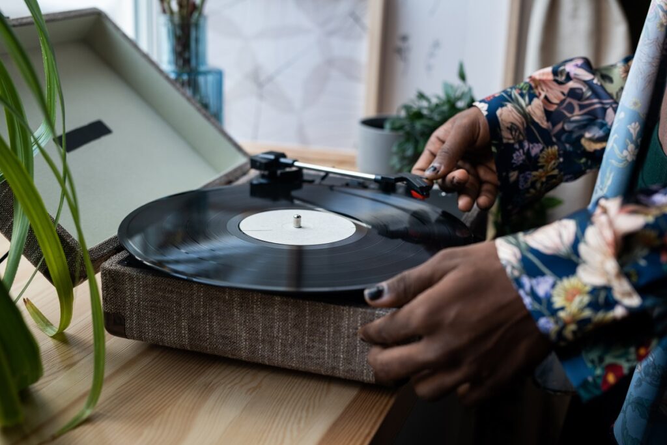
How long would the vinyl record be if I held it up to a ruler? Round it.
About 11 inches.
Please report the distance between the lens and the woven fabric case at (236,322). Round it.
I'd say 30 inches.
